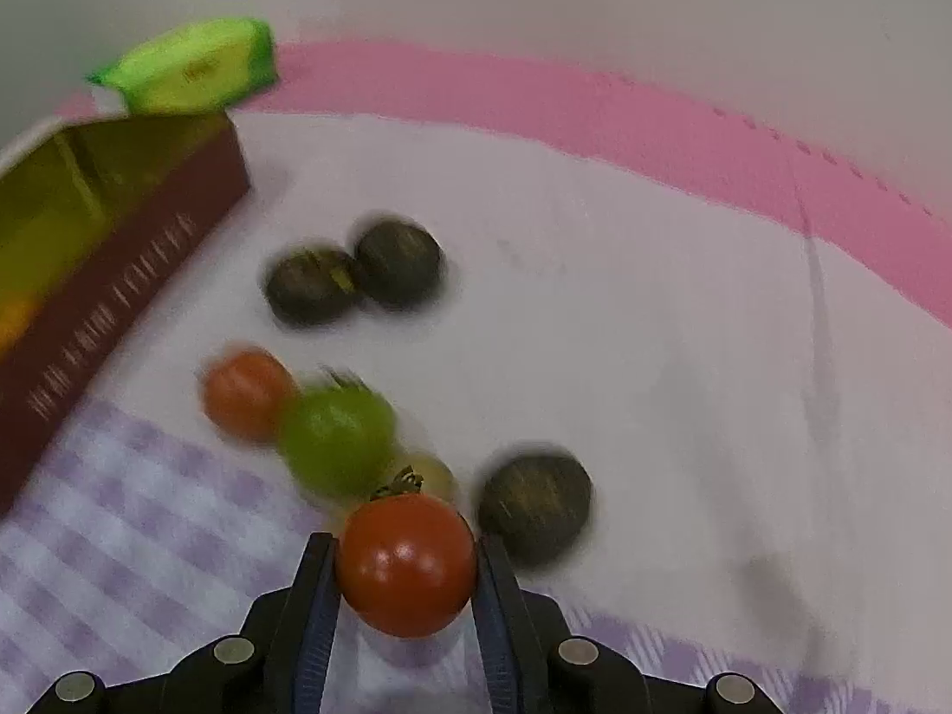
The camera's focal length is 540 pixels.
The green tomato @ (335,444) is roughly 3.5 cm across.
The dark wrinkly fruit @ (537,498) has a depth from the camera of 14.8 cm.
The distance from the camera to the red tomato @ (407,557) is 10.5 cm.
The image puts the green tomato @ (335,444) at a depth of 15.5 cm.
